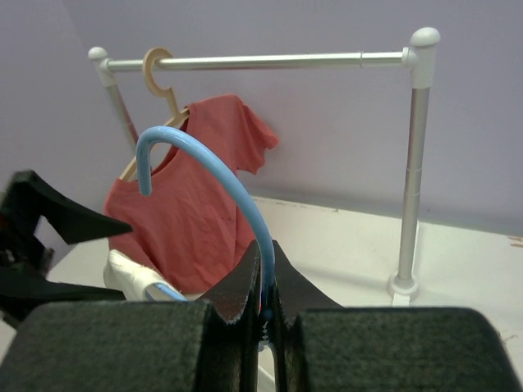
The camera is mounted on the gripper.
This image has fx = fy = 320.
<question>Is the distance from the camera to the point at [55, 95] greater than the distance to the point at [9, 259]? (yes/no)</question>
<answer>yes</answer>
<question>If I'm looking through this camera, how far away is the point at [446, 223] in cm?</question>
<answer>76 centimetres</answer>
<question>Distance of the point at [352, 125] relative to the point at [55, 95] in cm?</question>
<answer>76 centimetres</answer>
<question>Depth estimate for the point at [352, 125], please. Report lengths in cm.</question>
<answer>73 centimetres</answer>
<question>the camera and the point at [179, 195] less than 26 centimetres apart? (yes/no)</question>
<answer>no</answer>
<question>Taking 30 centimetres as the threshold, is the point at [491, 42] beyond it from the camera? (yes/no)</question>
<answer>yes</answer>
